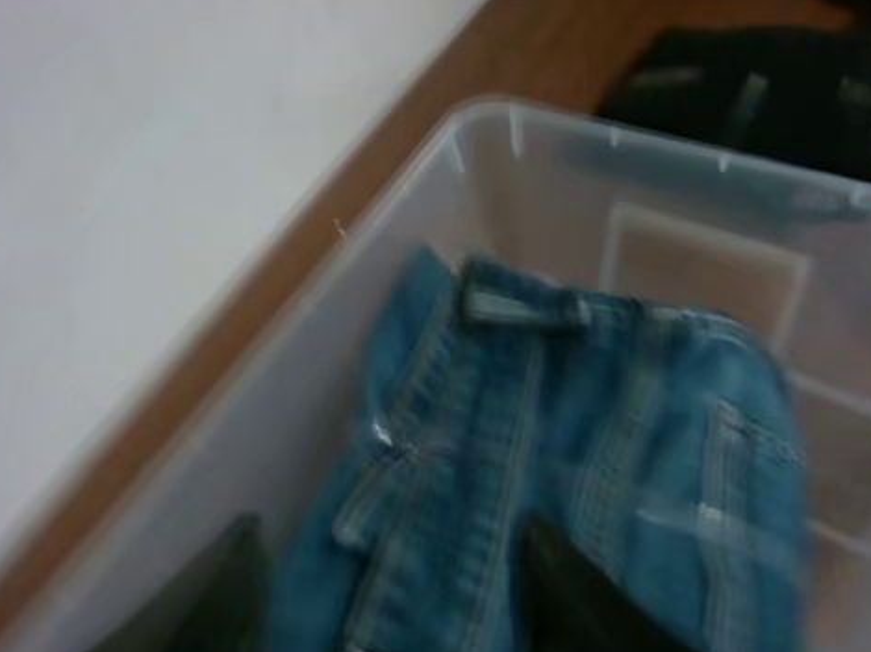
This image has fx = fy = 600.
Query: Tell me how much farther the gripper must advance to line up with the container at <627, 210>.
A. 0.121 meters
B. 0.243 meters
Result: B.
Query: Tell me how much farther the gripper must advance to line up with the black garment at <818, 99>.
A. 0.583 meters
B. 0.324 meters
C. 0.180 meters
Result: B.
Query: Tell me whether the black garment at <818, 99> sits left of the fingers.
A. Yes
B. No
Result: B.
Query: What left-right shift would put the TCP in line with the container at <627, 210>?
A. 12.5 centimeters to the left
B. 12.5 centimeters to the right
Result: B.
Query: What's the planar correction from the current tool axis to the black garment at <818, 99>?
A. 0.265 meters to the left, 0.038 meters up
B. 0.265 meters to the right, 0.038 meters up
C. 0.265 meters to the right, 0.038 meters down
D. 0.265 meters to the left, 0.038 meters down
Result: B.
